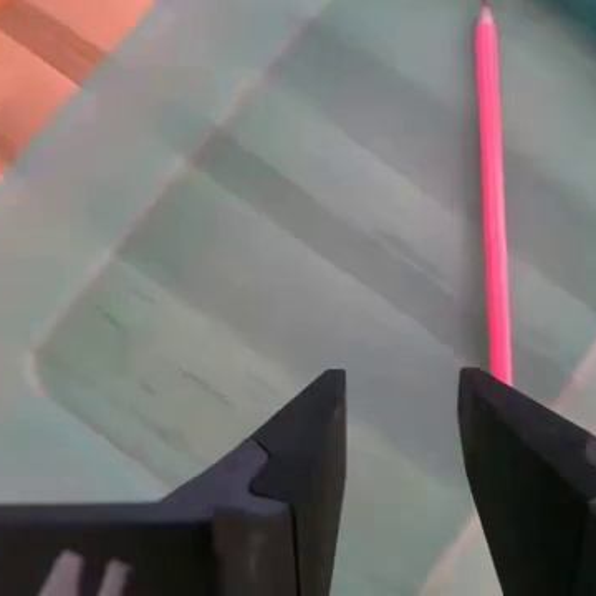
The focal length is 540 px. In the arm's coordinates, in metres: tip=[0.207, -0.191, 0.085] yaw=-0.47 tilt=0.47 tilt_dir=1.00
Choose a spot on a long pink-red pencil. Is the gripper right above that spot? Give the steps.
Long pink-red pencil: at (490, 189)
Where the gripper would land: (374, 374)
Gap right in the image ≈ 0.045 m
Gap up in the image ≈ 0.072 m
Image right, in the arm's axes = (cos(yaw), sin(yaw)) = (cos(-0.47), sin(-0.47)) = (0.892, -0.453)
Image up, in the arm's axes = (-sin(yaw), cos(yaw)) = (0.453, 0.892)
Move = gap right × image right + gap up × image up = 0.045 × (0.892, -0.453) + 0.072 × (0.453, 0.892) = (0.073, 0.044) m
Target = tip + move = (0.207, -0.191) + (0.073, 0.044) = (0.280, -0.147) m
Distance to move = √(0.073² + 0.044²) = 0.085 m
Lined up (within 0.02 m)? 0.085 ≥ 0.02, so no
